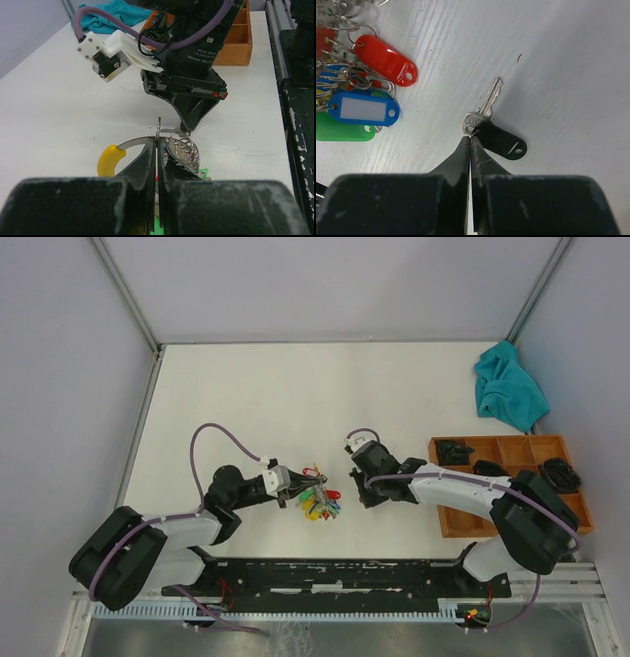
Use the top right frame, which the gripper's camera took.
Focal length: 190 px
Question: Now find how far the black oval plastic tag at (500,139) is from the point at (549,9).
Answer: roughly 9.6 centimeters

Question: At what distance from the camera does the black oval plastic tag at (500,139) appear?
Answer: roughly 15.5 centimeters

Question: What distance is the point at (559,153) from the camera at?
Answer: roughly 15.9 centimeters

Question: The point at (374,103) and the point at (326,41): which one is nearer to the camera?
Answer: the point at (326,41)

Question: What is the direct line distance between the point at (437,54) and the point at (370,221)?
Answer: roughly 12.6 centimeters

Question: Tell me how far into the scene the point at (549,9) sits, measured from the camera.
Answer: roughly 12.0 centimeters

